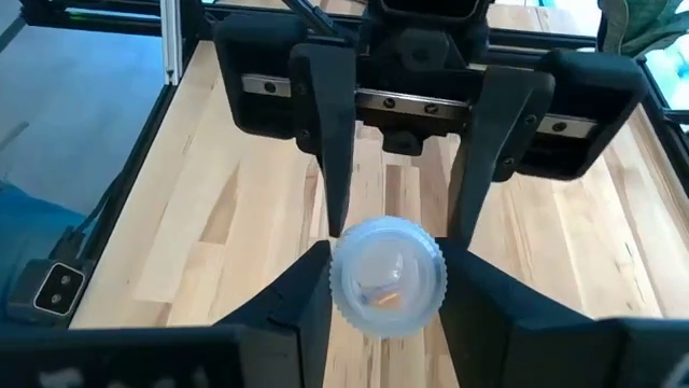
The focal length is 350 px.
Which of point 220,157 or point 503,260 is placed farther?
point 220,157

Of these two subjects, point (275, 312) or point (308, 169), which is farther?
point (308, 169)

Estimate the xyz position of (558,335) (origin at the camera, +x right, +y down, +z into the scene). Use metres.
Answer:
(0.029, 0.020, 0.049)

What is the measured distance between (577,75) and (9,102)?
2.116 metres

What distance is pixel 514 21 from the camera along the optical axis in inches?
24.73

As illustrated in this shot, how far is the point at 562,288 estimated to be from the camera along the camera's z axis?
0.391m

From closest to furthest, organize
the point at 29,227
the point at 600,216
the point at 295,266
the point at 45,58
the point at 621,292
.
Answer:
the point at 295,266, the point at 621,292, the point at 600,216, the point at 29,227, the point at 45,58

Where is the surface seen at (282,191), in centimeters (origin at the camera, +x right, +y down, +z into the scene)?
(-8.6, -0.5, 43.6)

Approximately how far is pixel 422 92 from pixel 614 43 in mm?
408

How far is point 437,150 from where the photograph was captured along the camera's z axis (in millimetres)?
483

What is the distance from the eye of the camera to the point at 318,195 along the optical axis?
435mm

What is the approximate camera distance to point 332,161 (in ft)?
0.454

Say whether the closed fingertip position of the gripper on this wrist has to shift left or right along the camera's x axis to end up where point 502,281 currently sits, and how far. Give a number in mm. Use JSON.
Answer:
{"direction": "right", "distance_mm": 22}

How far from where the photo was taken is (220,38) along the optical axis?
15.4 cm

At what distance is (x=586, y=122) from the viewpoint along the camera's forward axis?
152mm

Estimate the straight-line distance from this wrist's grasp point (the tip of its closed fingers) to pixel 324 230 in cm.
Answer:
30.7

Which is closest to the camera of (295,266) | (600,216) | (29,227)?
(295,266)

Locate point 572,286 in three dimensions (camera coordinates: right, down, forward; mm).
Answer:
(251, 103, 393)

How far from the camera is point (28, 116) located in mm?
1471

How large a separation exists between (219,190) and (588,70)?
0.393m

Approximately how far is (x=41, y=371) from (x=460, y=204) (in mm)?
124

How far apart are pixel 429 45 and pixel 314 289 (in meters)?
0.122

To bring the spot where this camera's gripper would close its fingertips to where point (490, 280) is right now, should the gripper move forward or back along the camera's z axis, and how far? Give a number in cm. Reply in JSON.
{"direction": "back", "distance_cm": 3.4}

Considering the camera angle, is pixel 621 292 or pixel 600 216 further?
pixel 600 216

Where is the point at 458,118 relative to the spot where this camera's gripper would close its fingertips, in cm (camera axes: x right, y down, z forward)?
(3.8, -5.4, 4.9)

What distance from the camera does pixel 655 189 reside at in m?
0.467
